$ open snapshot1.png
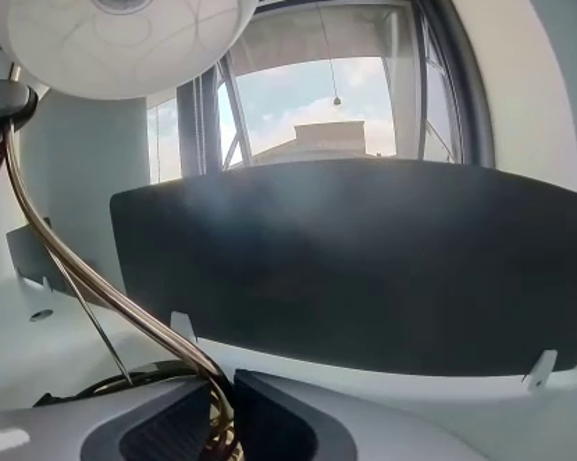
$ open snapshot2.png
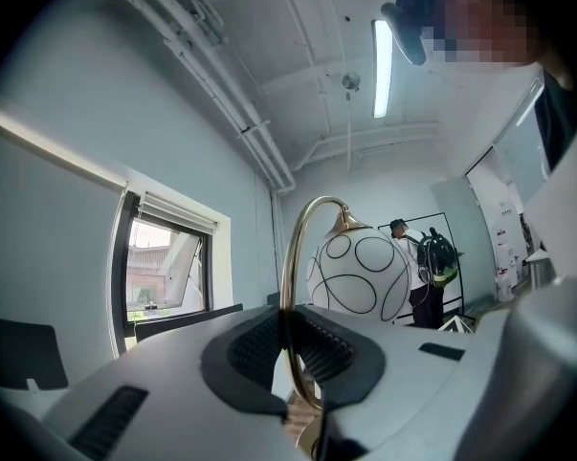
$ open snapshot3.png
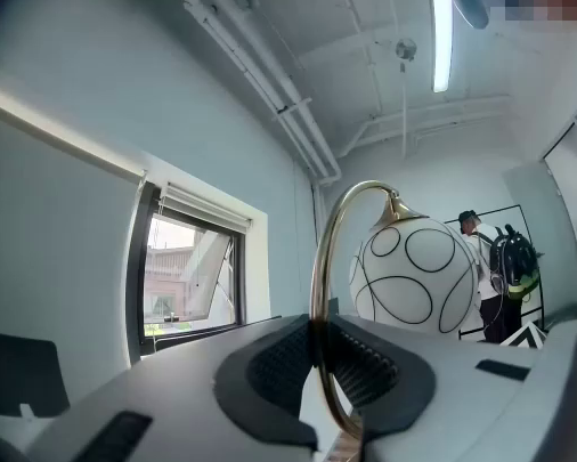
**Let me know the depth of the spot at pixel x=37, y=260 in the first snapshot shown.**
39.1 cm

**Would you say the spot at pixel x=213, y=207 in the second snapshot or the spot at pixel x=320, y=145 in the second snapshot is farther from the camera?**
The spot at pixel x=320, y=145 in the second snapshot

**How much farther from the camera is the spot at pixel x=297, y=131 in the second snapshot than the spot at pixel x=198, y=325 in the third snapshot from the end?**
195.8 cm

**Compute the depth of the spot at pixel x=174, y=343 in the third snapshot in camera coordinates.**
54.1 cm

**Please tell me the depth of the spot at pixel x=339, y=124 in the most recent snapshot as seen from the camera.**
230.8 cm

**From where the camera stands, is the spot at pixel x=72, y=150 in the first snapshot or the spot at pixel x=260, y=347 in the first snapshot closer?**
The spot at pixel x=260, y=347 in the first snapshot

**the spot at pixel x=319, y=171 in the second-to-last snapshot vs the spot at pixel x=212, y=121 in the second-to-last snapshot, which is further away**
The spot at pixel x=319, y=171 in the second-to-last snapshot

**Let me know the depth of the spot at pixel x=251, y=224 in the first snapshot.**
22.8 cm

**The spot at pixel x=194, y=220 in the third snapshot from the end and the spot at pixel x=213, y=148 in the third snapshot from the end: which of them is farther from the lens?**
The spot at pixel x=213, y=148 in the third snapshot from the end

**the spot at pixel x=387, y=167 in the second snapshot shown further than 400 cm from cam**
No

